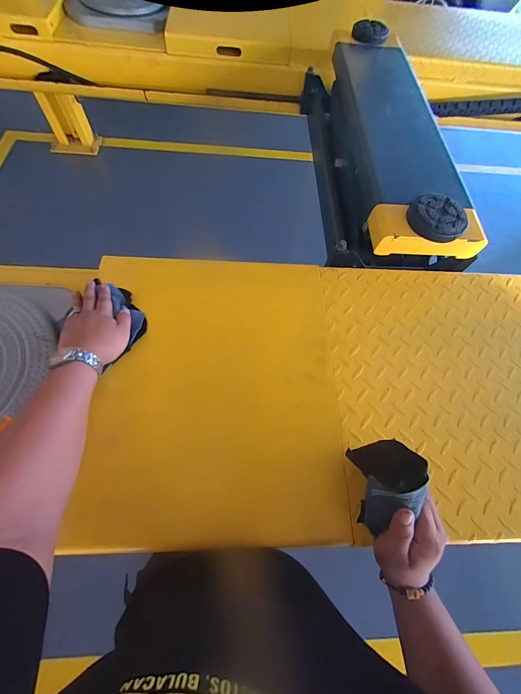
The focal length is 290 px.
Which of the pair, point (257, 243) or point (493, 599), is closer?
point (493, 599)

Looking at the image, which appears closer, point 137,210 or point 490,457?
point 490,457

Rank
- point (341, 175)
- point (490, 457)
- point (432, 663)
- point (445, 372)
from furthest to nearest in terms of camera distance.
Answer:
point (341, 175) → point (445, 372) → point (490, 457) → point (432, 663)

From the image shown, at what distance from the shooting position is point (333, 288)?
57.5 cm

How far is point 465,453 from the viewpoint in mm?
459

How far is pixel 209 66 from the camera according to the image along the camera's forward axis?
1.03 metres

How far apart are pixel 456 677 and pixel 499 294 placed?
2.041 ft

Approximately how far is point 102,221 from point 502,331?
2685mm

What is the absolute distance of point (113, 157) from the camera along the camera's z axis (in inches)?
86.61

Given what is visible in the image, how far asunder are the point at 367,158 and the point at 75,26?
1137mm

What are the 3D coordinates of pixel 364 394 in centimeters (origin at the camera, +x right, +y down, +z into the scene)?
(17.8, 8.2, 49.0)

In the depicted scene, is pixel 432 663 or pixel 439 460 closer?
pixel 432 663

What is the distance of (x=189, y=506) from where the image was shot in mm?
438

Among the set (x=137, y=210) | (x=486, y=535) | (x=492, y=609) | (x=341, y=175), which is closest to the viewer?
(x=486, y=535)

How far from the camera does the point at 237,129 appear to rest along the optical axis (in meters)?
1.93

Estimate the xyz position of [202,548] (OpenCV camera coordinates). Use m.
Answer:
(-0.085, 0.295, 0.418)

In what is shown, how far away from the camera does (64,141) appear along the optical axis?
2098 mm

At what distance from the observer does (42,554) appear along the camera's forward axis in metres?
0.28

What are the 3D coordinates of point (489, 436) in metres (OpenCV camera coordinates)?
(0.378, 0.148, 0.472)

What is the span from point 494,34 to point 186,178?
6.364 feet

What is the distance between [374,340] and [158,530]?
468mm

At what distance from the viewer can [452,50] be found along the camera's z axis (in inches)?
42.47

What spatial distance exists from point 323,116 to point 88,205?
2048mm
